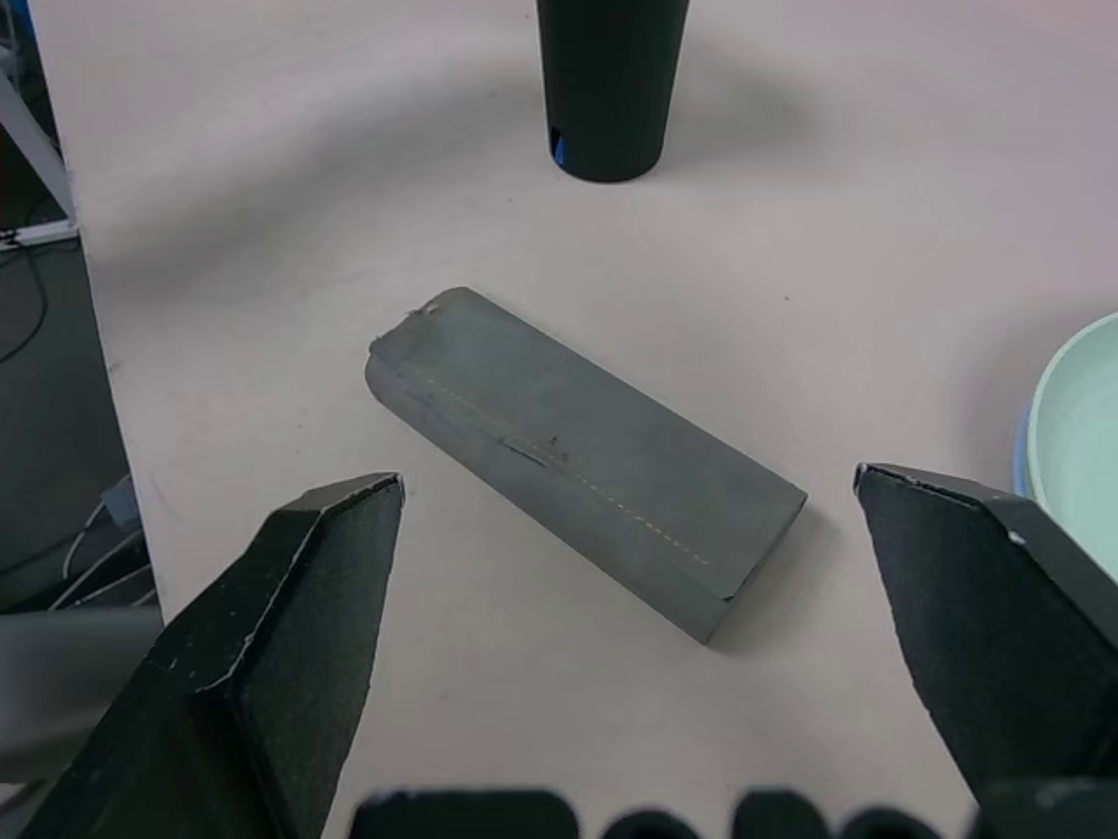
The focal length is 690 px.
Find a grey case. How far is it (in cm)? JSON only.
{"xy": [654, 499], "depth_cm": 21.3}
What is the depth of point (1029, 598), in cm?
6.7
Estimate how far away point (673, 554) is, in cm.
20.1
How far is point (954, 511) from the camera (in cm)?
8.0
